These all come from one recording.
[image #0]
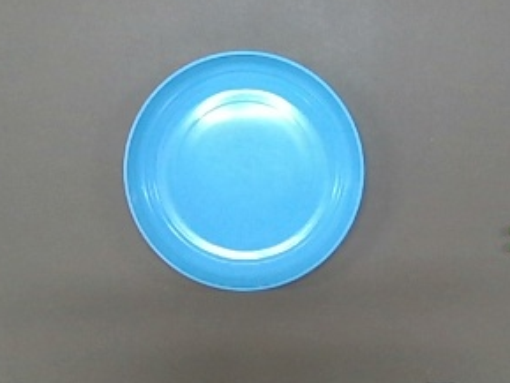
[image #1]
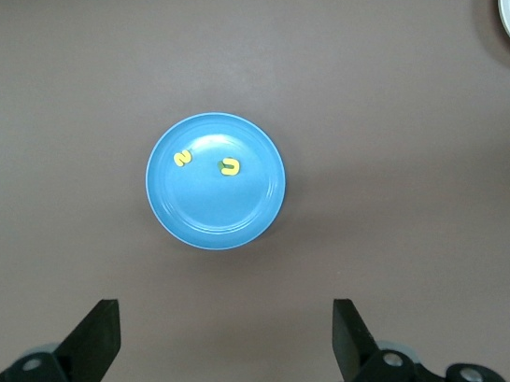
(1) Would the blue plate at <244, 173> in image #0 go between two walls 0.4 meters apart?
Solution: Yes
